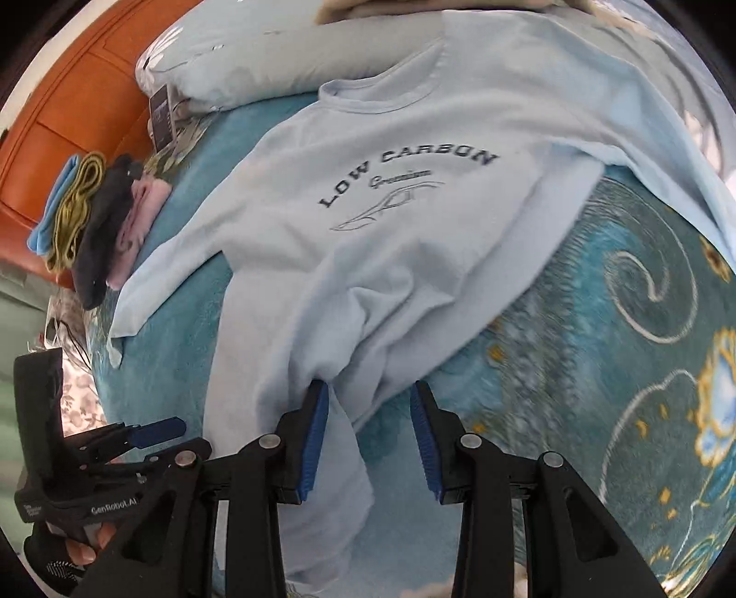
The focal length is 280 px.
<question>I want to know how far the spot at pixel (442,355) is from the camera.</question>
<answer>13.7cm</answer>
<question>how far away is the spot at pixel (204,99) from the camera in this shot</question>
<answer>38.5cm</answer>
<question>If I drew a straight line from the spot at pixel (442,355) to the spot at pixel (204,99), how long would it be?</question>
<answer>65.3cm</answer>
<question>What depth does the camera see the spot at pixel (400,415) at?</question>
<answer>14.8cm</answer>
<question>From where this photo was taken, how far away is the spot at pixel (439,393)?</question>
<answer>13.6cm</answer>
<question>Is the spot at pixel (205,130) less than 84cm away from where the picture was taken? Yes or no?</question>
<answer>yes</answer>
